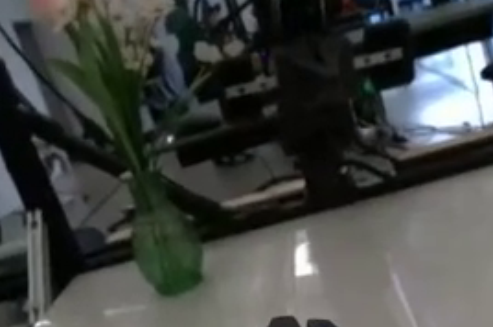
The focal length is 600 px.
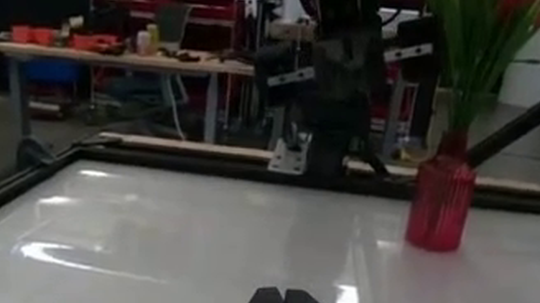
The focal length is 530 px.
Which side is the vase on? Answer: right
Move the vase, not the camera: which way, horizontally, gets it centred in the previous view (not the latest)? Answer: right
